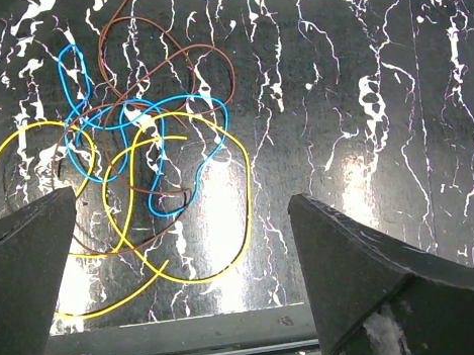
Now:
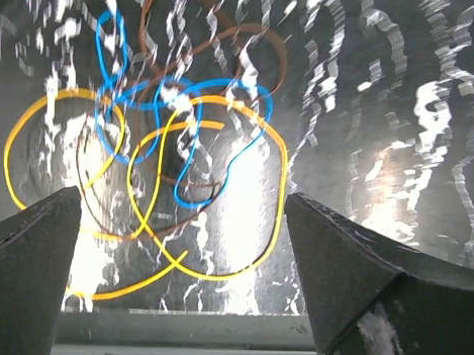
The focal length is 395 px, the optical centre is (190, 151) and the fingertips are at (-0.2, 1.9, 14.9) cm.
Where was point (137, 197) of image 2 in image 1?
[114, 213]
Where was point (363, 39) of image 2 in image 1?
[298, 47]
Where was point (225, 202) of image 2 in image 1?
[198, 208]
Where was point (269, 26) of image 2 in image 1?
[215, 44]
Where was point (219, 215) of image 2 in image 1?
[194, 221]
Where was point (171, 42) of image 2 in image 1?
[128, 68]
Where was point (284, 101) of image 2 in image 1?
[238, 109]
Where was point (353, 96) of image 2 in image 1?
[298, 97]
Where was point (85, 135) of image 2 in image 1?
[58, 160]
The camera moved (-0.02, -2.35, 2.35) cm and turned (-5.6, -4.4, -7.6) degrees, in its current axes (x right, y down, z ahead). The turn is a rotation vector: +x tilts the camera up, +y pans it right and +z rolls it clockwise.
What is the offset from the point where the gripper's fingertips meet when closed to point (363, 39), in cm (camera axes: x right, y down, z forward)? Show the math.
In image 1: (298, 47)
Lens distortion: small
Without the rotation = (298, 47) rotated by (5.6, 4.4, 7.6) degrees = (351, 20)
Parallax in y = 20 − 39 = -19 px
Pixels from centre = 20 − 151 = -131 px
Depth = (focal length × move down − pixels from centre × move ahead) / parallax = (395 × (-2.35) − (-131) × 2.35) / (-19) = (-928.25 − (-307.85)) / (-19) = -620.4 / (-19) = 32.7 cm
Right of the camera = (x − centre x) × depth / focal length = (363 − 190) × 32.7 / 395 = 14.3 cm
Down from the camera = (y − centre y) × depth / focal length = (39 − 151) × 32.7 / 395 = -9.3 cm
Offset = (right, down, depth) − fingertips = (14.3, -9.3, 32.7) − (-0.2, 1.9, 14.9) = (14.5, -11.2, 17.8) cm
Between the fingers? no
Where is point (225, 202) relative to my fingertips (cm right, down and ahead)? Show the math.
In image 1: (198, 208)
Lens distortion: small
Without the rotation = (198, 208) rotated by (5.6, 4.4, 7.6) degrees = (223, 172)
Parallax in y = 172 − 202 = -30 px
Pixels from centre = 172 − 151 = 21 px
Depth = (focal length × move down − pixels from centre × move ahead) / parallax = (395 × (-2.35) − 21 × 2.35) / (-30) = (-928.25 − 49.35) / (-30) = -977.6 / (-30) = 32.6 cm
Right of the camera = (x − centre x) × depth / focal length = (225 − 190) × 32.6 / 395 = 2.9 cm
Down from the camera = (y − centre y) × depth / focal length = (202 − 151) × 32.6 / 395 = 4.2 cm
Offset = (right, down, depth) − fingertips = (2.9, 4.2, 32.6) − (-0.2, 1.9, 14.9) = (3.1, 2.3, 17.7) cm
Between the fingers? no
